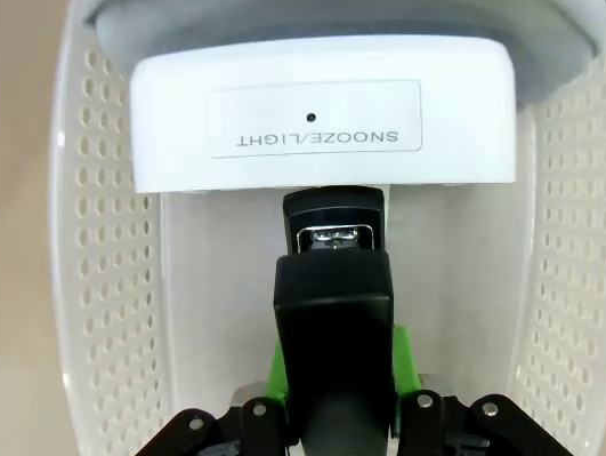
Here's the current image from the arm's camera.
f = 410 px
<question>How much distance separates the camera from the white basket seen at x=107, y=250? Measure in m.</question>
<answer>0.161 metres.</answer>
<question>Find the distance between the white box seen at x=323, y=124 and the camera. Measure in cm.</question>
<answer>12.1 centimetres.</answer>
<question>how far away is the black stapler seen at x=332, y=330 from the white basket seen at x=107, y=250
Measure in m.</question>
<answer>0.109 metres.</answer>
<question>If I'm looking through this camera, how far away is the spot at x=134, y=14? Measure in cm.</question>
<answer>12.4 centimetres.</answer>
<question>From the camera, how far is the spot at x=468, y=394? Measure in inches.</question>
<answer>7.6 inches.</answer>
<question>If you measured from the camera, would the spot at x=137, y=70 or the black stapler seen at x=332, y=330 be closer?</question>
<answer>The black stapler seen at x=332, y=330.</answer>
